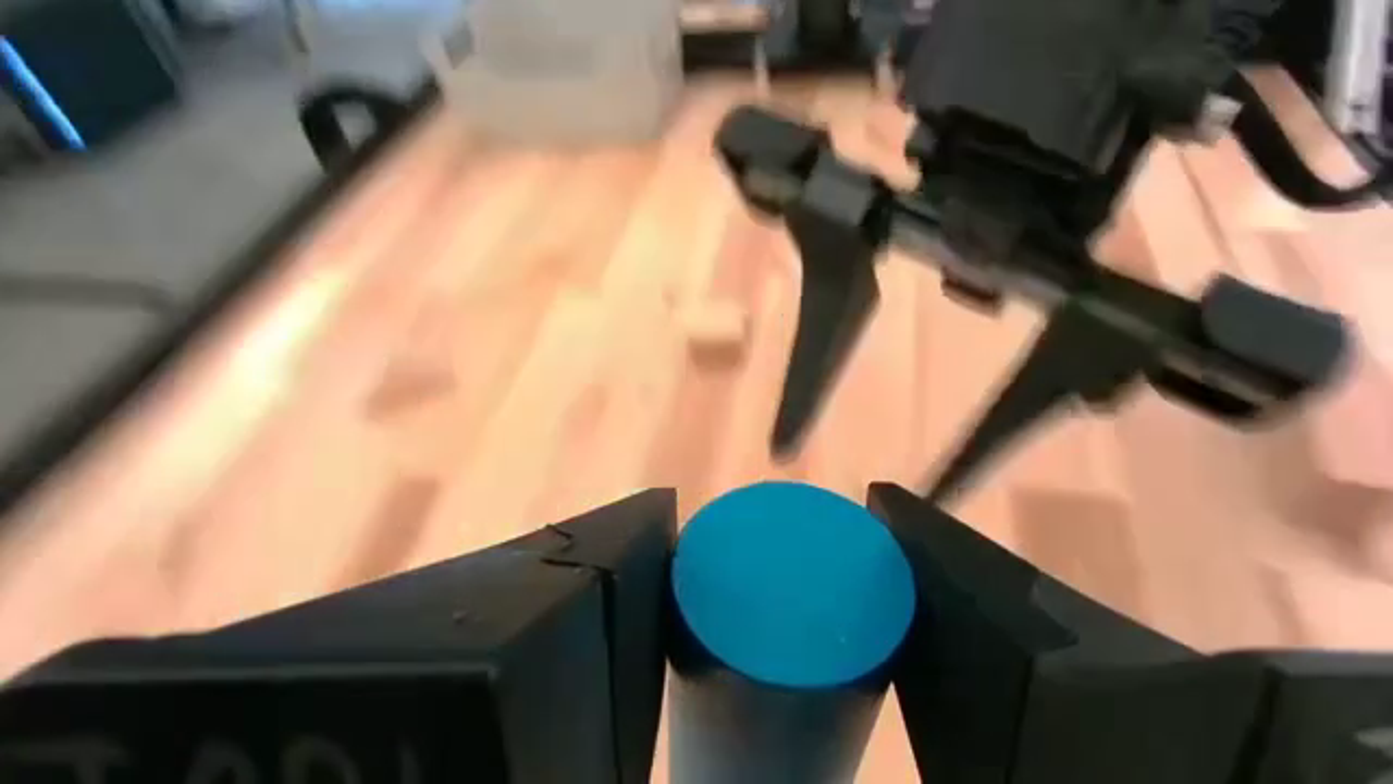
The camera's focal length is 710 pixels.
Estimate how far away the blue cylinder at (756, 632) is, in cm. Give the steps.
True size ≈ 2.6 cm
Edge pixels: (673, 632), (906, 632)
Apparent size = 906 - 673 = 233 px
Depth = focal length * true size / apparent size = 710 * 2.6 / 233 = 7.9 cm
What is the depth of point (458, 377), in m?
0.403
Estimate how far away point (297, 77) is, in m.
3.024
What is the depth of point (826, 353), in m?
0.223
